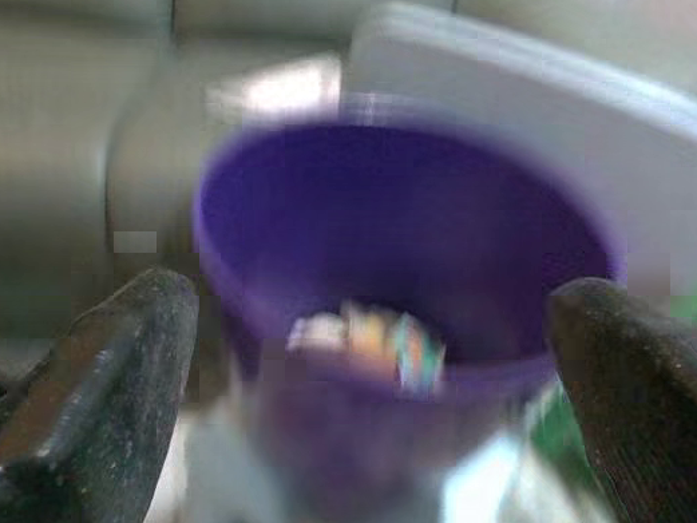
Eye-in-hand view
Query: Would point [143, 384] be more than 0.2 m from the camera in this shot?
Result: no
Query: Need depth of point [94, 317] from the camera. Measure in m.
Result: 0.074 m
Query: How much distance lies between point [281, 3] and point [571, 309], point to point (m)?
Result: 1.021 m
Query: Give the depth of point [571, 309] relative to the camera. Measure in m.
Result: 0.095 m
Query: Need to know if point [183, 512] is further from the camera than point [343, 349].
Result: yes
